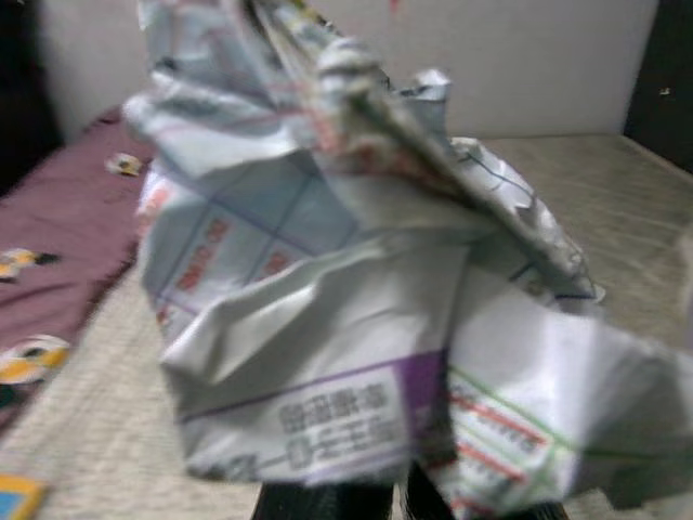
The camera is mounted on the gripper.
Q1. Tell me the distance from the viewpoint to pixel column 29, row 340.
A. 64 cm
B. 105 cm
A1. A. 64 cm

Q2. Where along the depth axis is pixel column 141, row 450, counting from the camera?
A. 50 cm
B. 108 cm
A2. A. 50 cm

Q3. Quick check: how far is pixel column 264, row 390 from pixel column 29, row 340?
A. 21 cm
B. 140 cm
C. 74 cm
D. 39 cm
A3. C. 74 cm

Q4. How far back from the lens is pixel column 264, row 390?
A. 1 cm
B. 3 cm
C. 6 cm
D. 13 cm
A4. C. 6 cm

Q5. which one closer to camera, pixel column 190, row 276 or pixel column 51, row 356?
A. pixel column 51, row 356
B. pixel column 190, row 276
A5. B. pixel column 190, row 276

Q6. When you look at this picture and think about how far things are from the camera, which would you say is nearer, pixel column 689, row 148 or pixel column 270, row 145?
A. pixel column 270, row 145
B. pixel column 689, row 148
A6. A. pixel column 270, row 145

